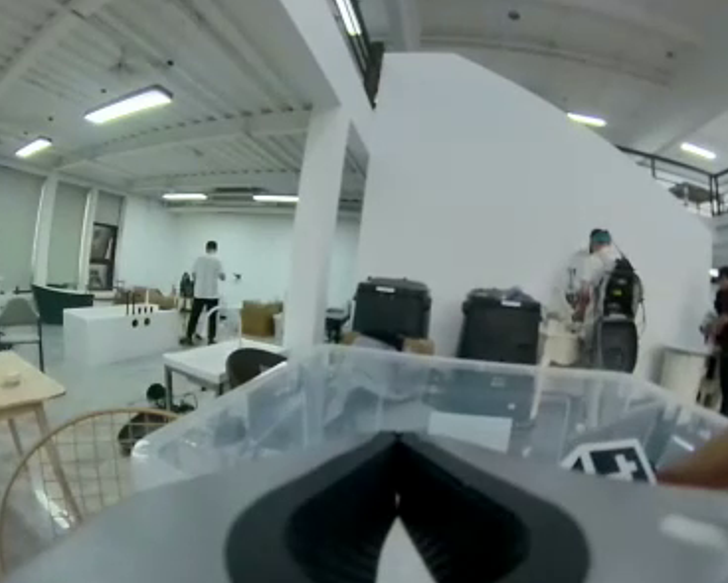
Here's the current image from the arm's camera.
Input: State how much farther from the camera the spot at pixel (x=469, y=246) is than the spot at pixel (x=471, y=398). I need it in metres. A rough figure will do.
Output: 2.2 m.
Input: How far away does the spot at pixel (x=293, y=111) sit from the point where this was shot (metres)? A rough figure will do.
Output: 2.7 m.
Input: The spot at pixel (x=155, y=234) to the spot at pixel (x=471, y=398), how far (metres)? A rough figure will do.
Output: 7.0 m.
Input: If I'm looking through this camera, how far away is the spot at pixel (x=390, y=236) (metres)? A rough figure will do.
Output: 2.9 m.
Input: which is deeper the spot at pixel (x=155, y=234) or the spot at pixel (x=543, y=125)
Output: The spot at pixel (x=155, y=234).
Input: Say whether the spot at pixel (x=556, y=133) is located less than 2 m from the camera that shot this.
Output: No.
